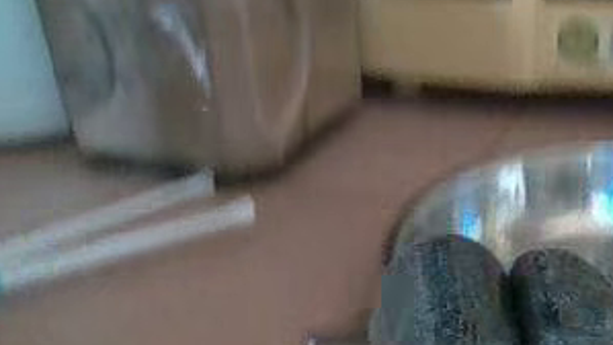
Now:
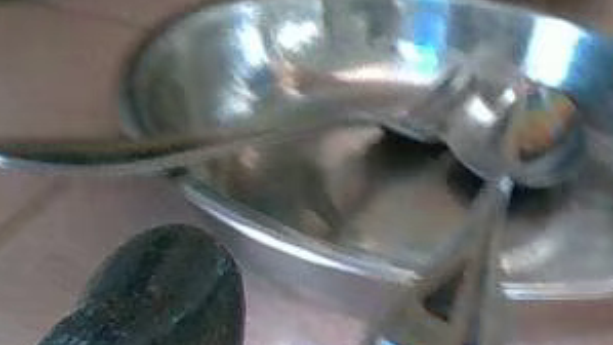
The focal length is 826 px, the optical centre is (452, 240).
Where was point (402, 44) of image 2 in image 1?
[592, 196]
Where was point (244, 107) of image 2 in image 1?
hidden
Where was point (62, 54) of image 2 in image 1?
[316, 231]
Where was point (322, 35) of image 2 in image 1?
[525, 201]
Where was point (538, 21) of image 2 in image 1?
out of view
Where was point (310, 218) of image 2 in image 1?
out of view
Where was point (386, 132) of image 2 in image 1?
hidden
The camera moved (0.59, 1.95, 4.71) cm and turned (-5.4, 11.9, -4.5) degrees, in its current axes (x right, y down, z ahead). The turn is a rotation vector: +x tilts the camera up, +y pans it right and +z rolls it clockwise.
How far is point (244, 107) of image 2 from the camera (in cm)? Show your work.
In image 1: hidden, so can't triangulate
Depth by eye ~ 22.7 cm
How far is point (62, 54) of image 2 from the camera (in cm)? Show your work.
In image 1: (316, 231)
Lens distortion: small
With the camera's turn undone = (316, 231) rotated by (5.4, -11.9, 4.5) degrees = (134, 131)
Disparity in y = 131 - 54 = 77 px
Pixels from centre = 131 - 240 = -109 px
Depth = (focal length * move down - pixels from centre * move ahead) / disparity = (826 * 1.95 - (-109) * 4.71) / 77 = (1610.7 - (-513.39)) / 77 = 2124.09 / 77 = 27.6 cm
